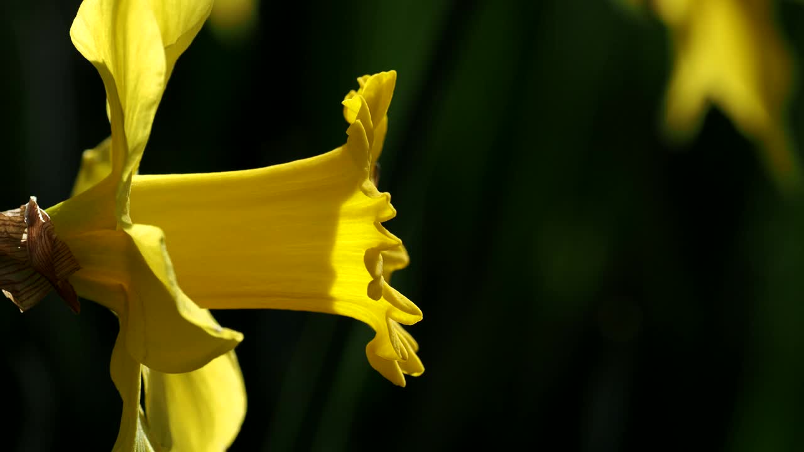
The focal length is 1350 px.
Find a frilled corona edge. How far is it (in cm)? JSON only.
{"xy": [391, 249], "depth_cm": 17.9}
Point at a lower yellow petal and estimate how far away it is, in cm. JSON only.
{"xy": [196, 406], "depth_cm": 20.1}
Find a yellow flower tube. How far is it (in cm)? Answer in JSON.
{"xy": [295, 233], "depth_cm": 18.0}
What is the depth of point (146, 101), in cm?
15.8
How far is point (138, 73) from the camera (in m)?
0.161
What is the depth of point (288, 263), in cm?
18.0
